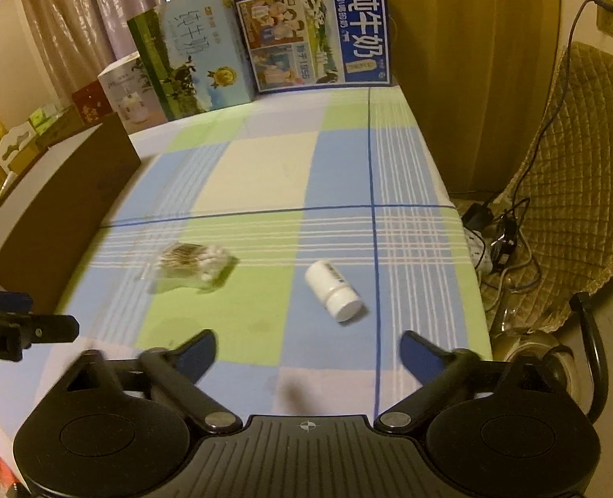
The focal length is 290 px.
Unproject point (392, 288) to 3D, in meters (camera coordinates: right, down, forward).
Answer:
(0.072, 0.033, 0.244)

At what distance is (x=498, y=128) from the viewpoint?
63.6 centimetres

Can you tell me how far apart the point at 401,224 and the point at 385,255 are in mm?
44

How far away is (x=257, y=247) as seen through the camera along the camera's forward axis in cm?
29.8

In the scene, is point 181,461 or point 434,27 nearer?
point 181,461

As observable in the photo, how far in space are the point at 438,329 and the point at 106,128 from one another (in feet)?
1.72

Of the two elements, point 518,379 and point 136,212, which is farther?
point 136,212

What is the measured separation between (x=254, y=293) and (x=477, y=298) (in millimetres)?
196

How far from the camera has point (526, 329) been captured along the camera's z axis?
33.4cm

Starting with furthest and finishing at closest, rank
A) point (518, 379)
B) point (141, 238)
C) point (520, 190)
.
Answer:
1. point (520, 190)
2. point (141, 238)
3. point (518, 379)

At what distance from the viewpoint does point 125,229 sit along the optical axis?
362 millimetres

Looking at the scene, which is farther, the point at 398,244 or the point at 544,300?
the point at 544,300

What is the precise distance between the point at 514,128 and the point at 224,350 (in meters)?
0.86

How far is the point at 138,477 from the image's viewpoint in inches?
1.33

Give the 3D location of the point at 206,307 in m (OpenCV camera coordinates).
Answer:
(-0.091, 0.053, 0.261)

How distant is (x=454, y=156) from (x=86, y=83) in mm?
2024

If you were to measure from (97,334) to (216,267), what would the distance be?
0.16 meters

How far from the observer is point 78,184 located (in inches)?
12.99

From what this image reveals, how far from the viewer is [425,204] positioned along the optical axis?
11.82 inches

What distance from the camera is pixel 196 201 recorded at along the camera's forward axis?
366 millimetres

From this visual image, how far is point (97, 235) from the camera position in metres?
0.37

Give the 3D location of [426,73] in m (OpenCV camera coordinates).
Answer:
(0.272, -0.404, 0.562)

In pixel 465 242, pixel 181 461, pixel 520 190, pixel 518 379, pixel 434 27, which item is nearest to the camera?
pixel 181 461
